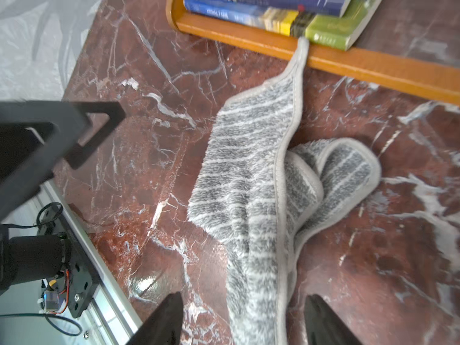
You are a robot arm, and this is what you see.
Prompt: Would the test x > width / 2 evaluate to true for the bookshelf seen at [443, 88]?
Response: yes

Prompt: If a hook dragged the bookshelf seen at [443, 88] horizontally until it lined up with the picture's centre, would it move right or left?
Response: left

